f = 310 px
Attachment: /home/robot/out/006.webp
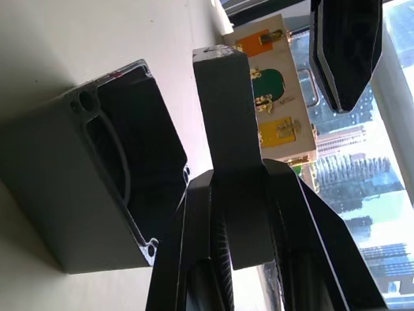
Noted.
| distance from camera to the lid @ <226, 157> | 3.5 in |
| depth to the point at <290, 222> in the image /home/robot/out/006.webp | 2.6 in |
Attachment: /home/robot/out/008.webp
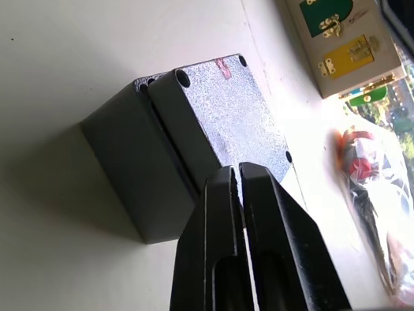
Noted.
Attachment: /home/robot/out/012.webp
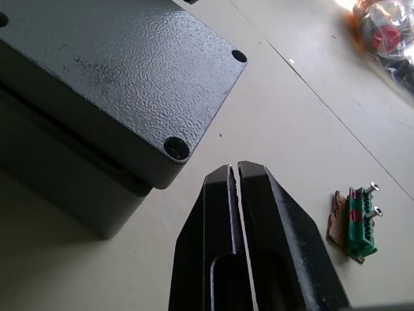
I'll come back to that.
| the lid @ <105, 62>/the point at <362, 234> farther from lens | The point at <362, 234> |
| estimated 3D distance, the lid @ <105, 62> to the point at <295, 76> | 9.9 in |
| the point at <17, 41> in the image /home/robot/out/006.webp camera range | 4.9 in |
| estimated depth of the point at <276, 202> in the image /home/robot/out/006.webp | 2.9 in |
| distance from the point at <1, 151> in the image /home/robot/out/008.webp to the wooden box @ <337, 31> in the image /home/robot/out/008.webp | 19.1 in |
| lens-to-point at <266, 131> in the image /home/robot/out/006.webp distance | 19.1 in |
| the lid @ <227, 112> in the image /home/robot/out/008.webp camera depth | 4.9 in |
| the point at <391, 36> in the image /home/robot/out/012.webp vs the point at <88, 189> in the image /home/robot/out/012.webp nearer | The point at <88, 189> in the image /home/robot/out/012.webp |
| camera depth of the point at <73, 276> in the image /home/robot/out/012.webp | 4.3 in |
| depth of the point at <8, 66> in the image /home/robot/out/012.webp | 3.2 in |
